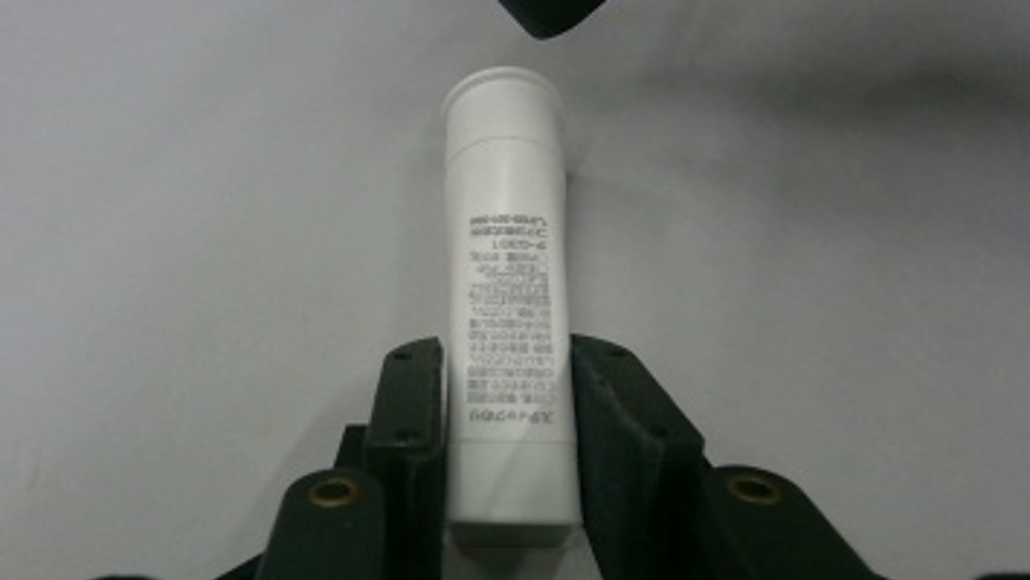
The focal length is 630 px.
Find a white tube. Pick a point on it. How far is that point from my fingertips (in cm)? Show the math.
Where the fingertips would meet: pixel (505, 390), depth: about 11.4 cm
White tube: pixel (515, 500), depth: about 7.7 cm
Ahead = object depth - fingertip depth = 7.7 - 11.4 = -3.7 cm
Right of the fingertips: about -0.2 cm
Down from the fingertips: about 1.1 cm
Total distance = sqrt(ahead^2 + right^2 + down^2) = sqrt((-3.7)^2 + (-0.2)^2 + 1.1^2) = 3.9 cm
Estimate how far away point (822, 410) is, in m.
0.114
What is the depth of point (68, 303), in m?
0.130
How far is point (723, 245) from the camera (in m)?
0.135
